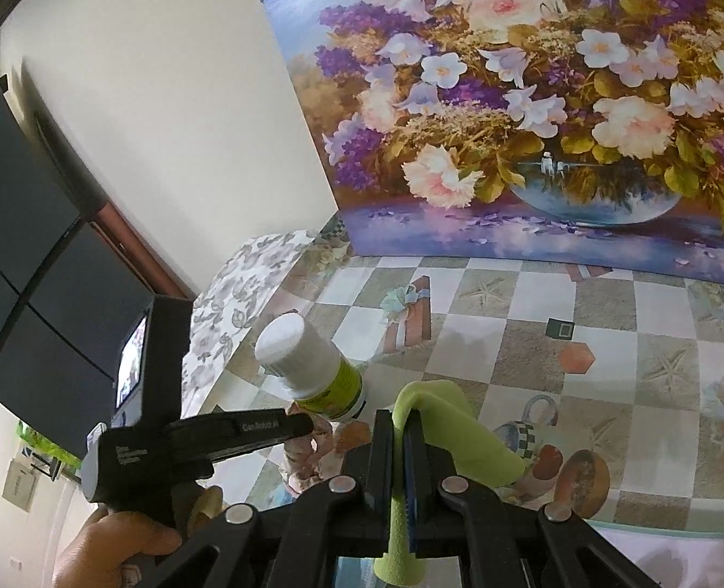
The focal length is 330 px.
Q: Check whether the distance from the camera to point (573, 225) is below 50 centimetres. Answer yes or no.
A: Yes.
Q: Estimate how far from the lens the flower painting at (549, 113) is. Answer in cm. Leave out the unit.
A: 22.8
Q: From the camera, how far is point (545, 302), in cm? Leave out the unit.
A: 28.1
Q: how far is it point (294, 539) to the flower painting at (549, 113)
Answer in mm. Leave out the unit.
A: 326
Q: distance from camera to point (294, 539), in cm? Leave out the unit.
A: 5.1
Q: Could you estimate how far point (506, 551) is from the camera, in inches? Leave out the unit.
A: 1.7
